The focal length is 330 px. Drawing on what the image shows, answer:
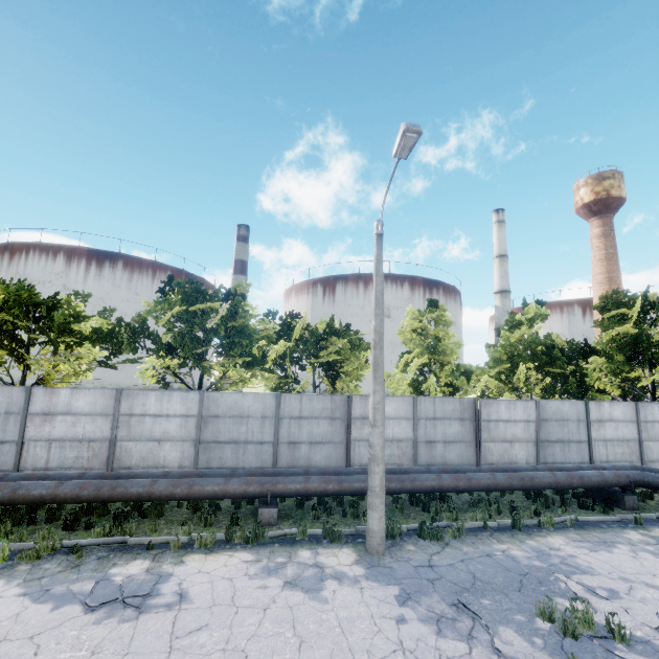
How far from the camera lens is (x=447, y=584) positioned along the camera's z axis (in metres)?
7.24

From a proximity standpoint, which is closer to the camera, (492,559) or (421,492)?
(492,559)

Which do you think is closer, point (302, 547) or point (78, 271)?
point (302, 547)

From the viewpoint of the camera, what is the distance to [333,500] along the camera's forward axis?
39.1 feet

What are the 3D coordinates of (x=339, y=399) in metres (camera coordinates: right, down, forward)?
(0.41, 2.86, 13.60)

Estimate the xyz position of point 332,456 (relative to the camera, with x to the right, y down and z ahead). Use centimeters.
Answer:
(11, 510, 1332)

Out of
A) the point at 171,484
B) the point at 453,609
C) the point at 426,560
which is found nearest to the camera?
the point at 453,609

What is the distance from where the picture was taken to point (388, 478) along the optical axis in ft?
35.3

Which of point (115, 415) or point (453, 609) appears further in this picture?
point (115, 415)

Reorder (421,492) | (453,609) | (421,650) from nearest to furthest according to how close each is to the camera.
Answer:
(421,650) → (453,609) → (421,492)

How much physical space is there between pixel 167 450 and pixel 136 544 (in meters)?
4.11

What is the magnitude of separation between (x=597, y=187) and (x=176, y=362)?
247ft

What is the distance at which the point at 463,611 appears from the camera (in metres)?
6.39

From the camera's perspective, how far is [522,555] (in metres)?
8.56

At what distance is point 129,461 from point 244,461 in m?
4.04

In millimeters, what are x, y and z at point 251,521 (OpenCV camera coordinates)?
(-2360, 5837, 10110)

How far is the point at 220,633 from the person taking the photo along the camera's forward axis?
564 cm

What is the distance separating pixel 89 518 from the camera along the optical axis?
996cm

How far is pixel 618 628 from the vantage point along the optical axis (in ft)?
18.9

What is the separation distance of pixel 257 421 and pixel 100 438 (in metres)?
5.52

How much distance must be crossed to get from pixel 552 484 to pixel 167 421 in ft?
45.9

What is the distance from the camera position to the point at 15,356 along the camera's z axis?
14.9 m

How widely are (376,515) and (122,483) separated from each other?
7050mm
